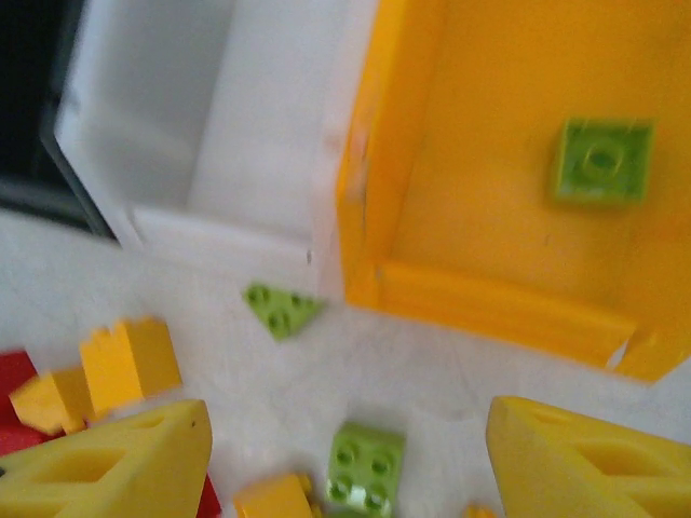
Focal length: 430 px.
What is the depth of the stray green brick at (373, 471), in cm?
19.4
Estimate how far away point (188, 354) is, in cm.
24.0
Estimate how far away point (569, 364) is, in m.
0.188
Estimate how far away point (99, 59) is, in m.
0.170
